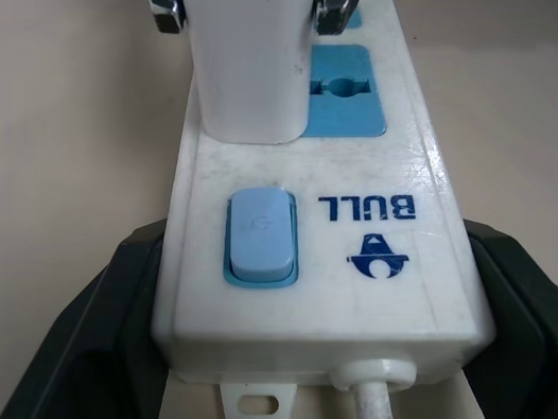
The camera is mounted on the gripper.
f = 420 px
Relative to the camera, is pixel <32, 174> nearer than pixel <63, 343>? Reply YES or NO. NO
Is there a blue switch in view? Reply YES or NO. YES
